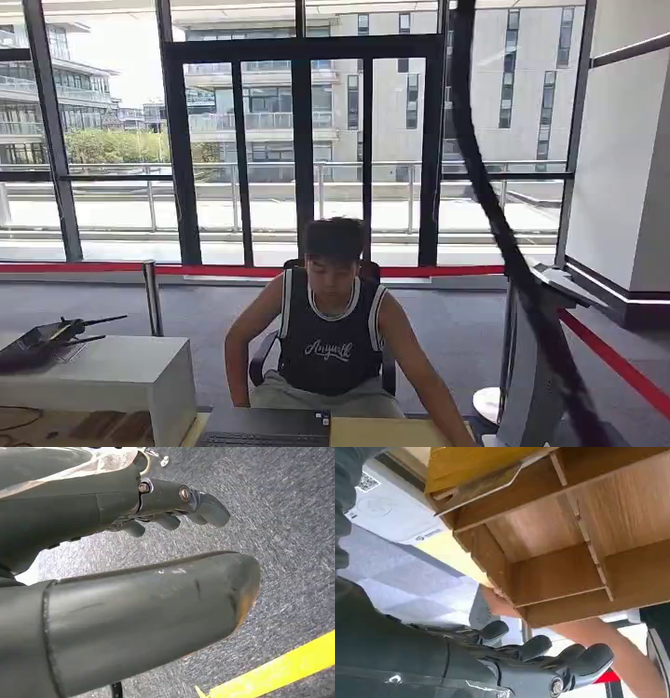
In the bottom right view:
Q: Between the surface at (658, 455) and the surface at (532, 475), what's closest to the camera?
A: the surface at (658, 455)
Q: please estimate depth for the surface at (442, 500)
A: 22.4 cm
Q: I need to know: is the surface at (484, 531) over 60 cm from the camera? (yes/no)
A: no
